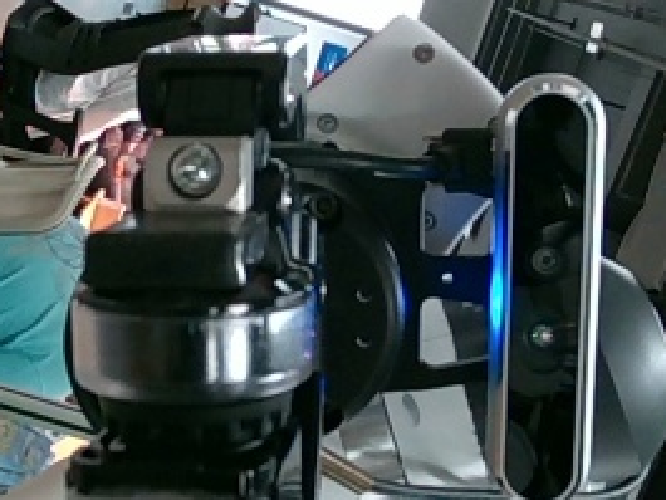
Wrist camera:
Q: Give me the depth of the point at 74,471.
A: around 15.5 cm
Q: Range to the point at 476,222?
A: around 26.9 cm
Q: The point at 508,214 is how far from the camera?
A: around 24.4 cm
